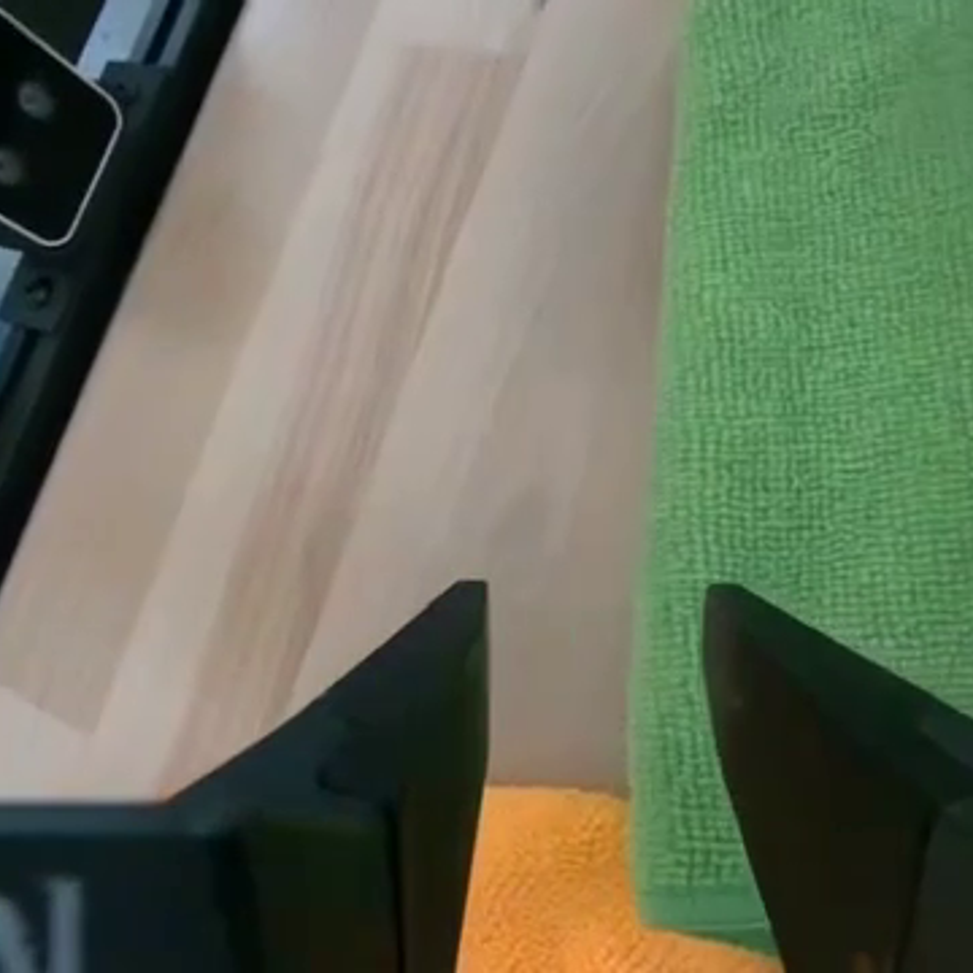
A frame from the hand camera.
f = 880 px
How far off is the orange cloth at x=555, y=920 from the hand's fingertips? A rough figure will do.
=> About 62 millimeters.
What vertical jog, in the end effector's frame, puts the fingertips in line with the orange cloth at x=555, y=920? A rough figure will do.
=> 61 millimeters down.
